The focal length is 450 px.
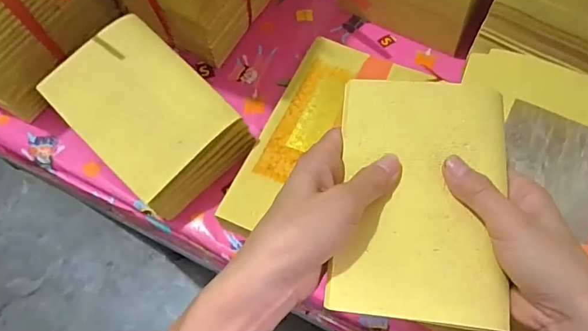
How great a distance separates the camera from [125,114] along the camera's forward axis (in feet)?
1.444

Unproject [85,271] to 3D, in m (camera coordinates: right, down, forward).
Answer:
(-0.532, 0.273, 1.220)

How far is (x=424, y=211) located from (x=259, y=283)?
11.2 centimetres

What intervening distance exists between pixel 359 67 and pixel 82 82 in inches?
10.87

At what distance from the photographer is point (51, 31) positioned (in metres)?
0.490

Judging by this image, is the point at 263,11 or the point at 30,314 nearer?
the point at 263,11

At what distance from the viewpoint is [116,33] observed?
1.509 feet

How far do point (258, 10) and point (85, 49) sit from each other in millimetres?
208

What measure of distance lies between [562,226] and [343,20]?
15.31 inches

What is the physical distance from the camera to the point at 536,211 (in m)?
0.266

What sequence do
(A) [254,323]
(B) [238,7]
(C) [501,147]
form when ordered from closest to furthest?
(A) [254,323] → (C) [501,147] → (B) [238,7]

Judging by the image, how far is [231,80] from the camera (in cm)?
53.3

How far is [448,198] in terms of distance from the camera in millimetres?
282

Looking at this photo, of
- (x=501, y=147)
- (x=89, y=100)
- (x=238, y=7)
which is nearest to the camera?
(x=501, y=147)

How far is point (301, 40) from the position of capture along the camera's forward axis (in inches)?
21.93

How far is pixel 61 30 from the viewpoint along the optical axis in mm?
500

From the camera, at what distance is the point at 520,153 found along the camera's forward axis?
0.357 metres

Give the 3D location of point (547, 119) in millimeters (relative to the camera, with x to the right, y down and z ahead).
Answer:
(219, -40, 374)

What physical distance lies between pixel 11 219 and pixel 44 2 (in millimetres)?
995

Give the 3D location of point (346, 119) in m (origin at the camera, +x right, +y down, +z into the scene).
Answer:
(0.038, -0.032, 0.317)

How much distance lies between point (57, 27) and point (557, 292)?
1.675 ft

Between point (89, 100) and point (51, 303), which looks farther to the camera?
point (51, 303)

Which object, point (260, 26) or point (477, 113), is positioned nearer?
point (477, 113)
